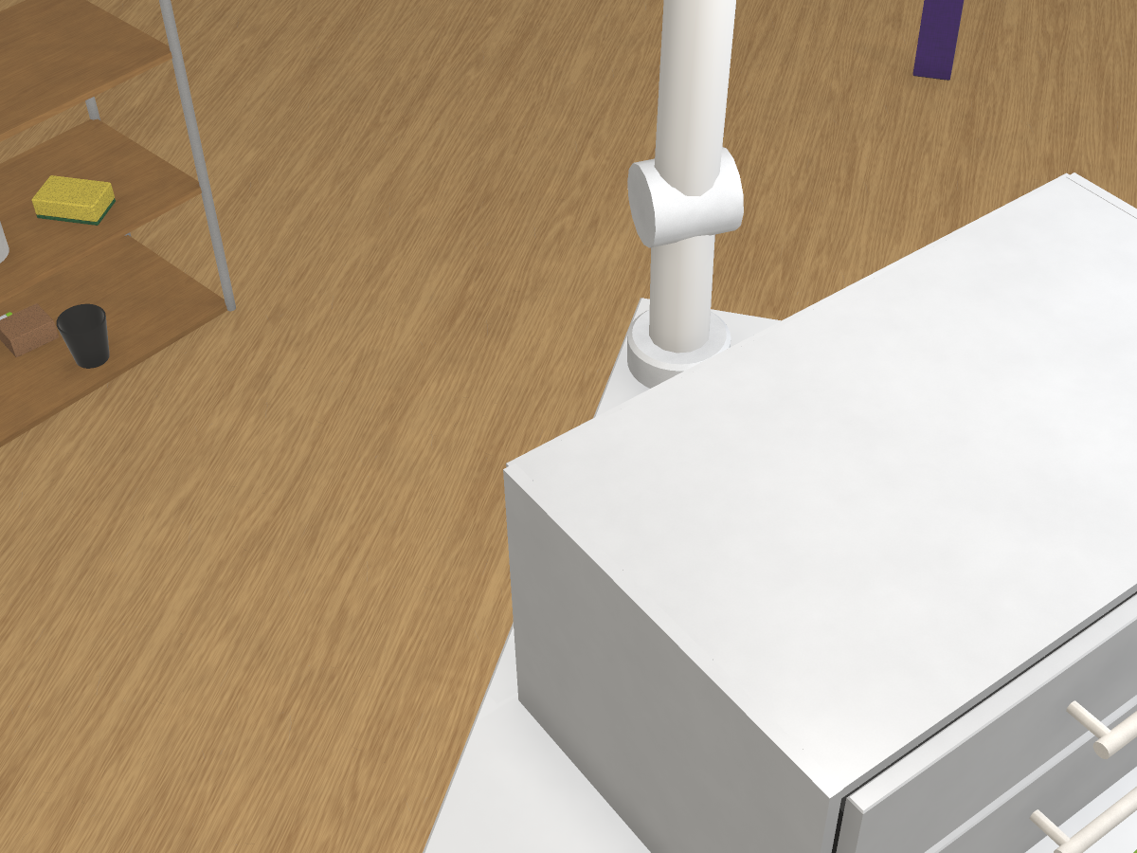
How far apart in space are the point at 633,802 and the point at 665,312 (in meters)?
0.446

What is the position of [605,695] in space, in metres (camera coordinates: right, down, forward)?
(0.023, 0.166, 0.964)

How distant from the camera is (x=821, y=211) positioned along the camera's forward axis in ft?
9.211

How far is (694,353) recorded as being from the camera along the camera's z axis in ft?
4.330

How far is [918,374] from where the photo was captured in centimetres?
100.1

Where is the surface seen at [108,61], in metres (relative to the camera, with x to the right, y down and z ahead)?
(-0.672, -0.533, 2.281)

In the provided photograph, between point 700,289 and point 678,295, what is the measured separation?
0.061ft

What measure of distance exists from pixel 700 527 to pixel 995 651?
0.179 metres

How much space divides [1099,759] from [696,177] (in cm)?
51.0

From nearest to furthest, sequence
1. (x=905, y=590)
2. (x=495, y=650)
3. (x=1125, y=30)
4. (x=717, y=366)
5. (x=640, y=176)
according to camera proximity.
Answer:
1. (x=905, y=590)
2. (x=717, y=366)
3. (x=640, y=176)
4. (x=495, y=650)
5. (x=1125, y=30)

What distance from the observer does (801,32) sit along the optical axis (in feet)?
10.704

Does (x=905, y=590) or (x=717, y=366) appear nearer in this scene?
(x=905, y=590)

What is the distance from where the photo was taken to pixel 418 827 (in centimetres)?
190.9

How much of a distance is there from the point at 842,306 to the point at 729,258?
5.506ft

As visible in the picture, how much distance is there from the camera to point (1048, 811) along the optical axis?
0.979 metres

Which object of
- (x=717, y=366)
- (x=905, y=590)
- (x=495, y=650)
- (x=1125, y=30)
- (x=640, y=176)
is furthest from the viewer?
(x=1125, y=30)

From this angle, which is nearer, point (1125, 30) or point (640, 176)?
point (640, 176)

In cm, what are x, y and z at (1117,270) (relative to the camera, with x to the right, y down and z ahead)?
(37.8, -10.7, 107.5)

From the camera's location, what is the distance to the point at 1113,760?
100.3 centimetres

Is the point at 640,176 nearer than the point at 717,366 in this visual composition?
No

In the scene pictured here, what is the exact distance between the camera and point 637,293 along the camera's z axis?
8.691ft

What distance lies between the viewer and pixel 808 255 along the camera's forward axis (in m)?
2.716

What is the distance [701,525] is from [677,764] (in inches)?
5.57
